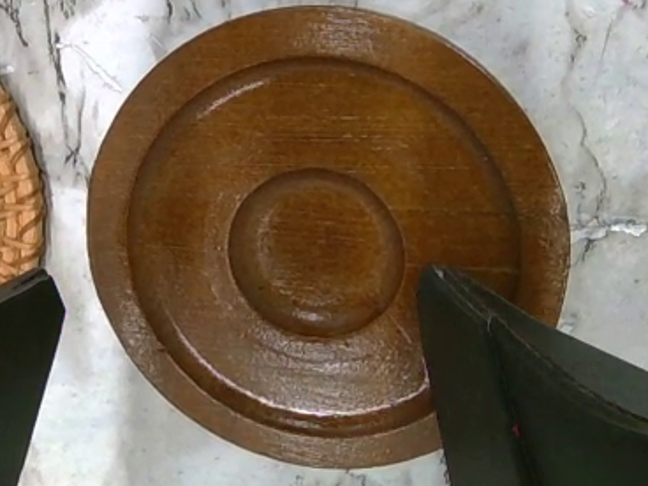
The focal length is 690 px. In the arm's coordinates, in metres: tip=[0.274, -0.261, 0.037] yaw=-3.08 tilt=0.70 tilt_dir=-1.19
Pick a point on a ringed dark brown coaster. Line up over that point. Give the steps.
Ringed dark brown coaster: pixel (309, 154)
Going straight down, the gripper lands at: (256, 262)
Error right in the image ≈ 0.013 m
Error up in the image ≈ 0.026 m
Image right, in the arm's axes = (cos(yaw), sin(yaw)) = (cos(-3.08), sin(-3.08)) = (-0.998, -0.062)
Image up, in the arm's axes = (-sin(yaw), cos(yaw)) = (0.062, -0.998)
Move = error right × image right + error up × image up = 0.013 × (-0.998, -0.062) + 0.026 × (0.062, -0.998) = (-0.011, -0.027) m
Goal = tip + move = (0.274, -0.261) + (-0.011, -0.027) = (0.263, -0.288) m
Length of the move = √((-0.011)² + (-0.027)²) = 0.029 m
Lined up before the move (within 0.02 m)? 0.029 ≥ 0.02, so no
